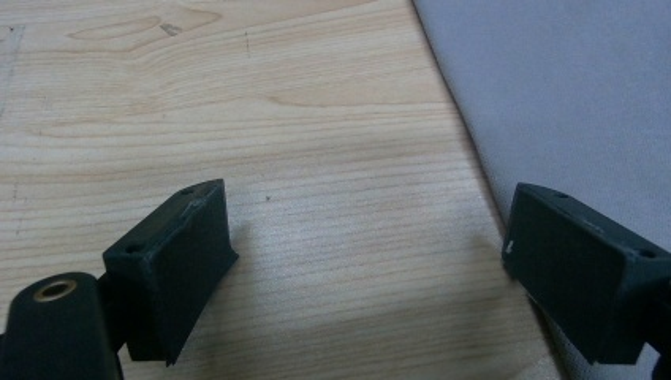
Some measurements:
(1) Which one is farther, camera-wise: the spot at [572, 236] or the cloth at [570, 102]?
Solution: the cloth at [570, 102]
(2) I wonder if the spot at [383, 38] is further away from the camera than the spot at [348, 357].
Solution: yes
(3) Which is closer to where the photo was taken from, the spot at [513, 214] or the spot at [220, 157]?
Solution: the spot at [513, 214]
